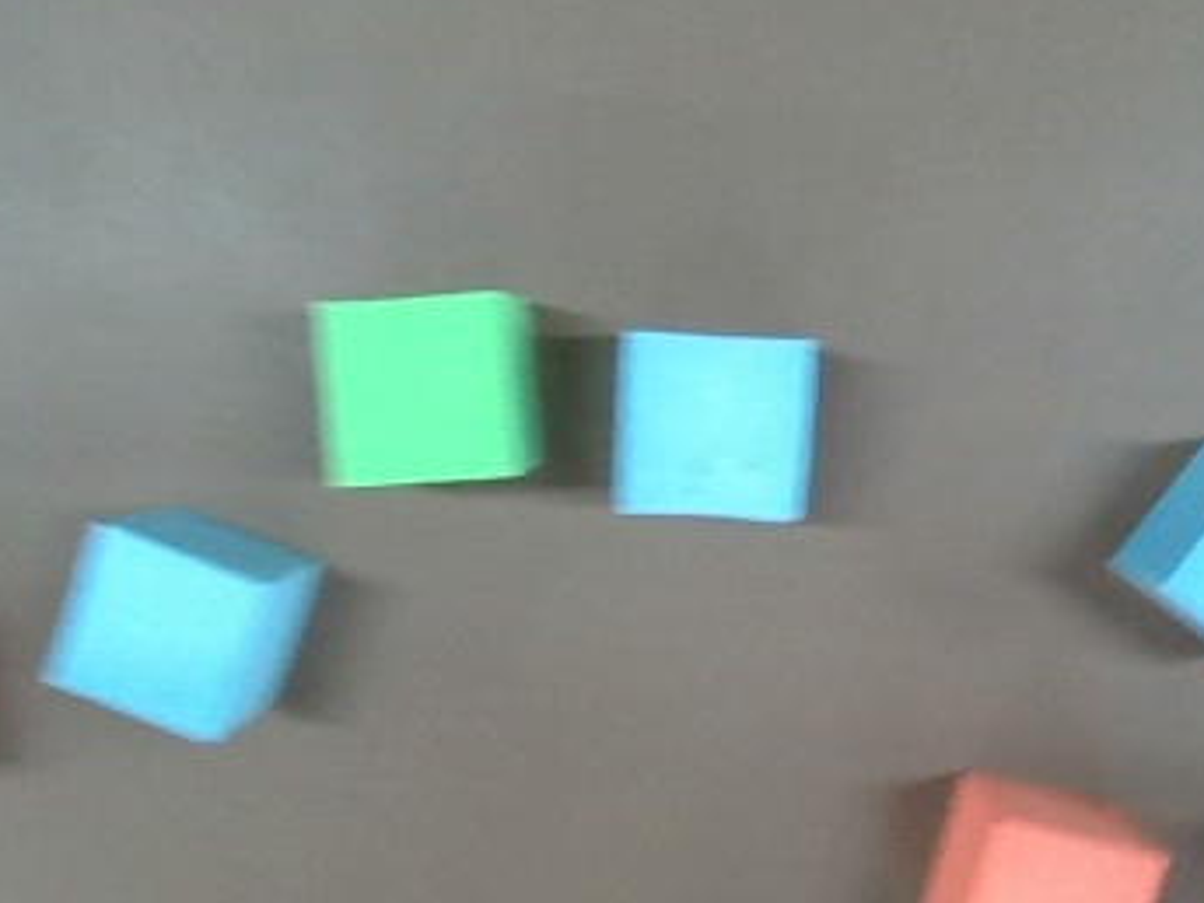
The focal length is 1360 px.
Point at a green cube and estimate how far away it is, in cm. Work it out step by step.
Location: (425, 372)
Edges: (421, 299), (433, 480)
Apparent span = √((433 - 421)² + (480 - 299)²) = 181 px
True span ≈ 5.9 cm
Depth = focal length × true span / apparent span = 1360 × 5.9 / 181 = 44.3 cm
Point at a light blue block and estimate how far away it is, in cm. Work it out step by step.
Location: (712, 407)
Edges: (619, 423), (815, 430)
Apparent span = √((815 - 619)² + (430 - 423)²) = 196 px
True span ≈ 6.4 cm
Depth = focal length × true span / apparent span = 1360 × 6.4 / 196 = 44.4 cm
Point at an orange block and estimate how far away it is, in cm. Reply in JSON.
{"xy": [1048, 880], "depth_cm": 47.6}
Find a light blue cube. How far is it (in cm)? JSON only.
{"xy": [183, 614], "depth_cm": 45.7}
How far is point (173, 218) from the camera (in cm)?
49.2
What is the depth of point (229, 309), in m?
0.498
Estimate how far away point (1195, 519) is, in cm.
47.2
